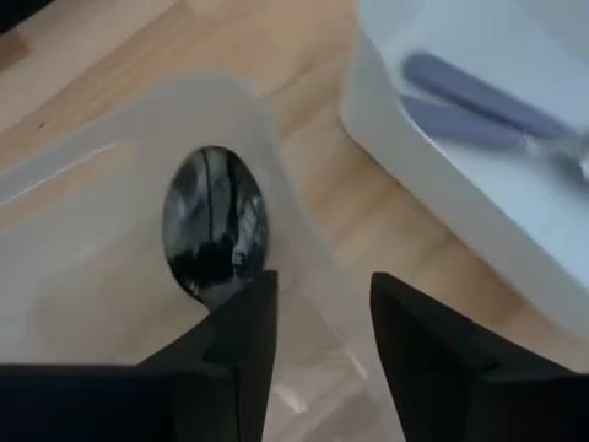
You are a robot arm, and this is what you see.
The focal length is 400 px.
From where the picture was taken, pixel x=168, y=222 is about 0.152 meters away.
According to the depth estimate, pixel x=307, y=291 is 0.186 meters from the camera.
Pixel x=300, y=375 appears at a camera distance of 0.180 meters.
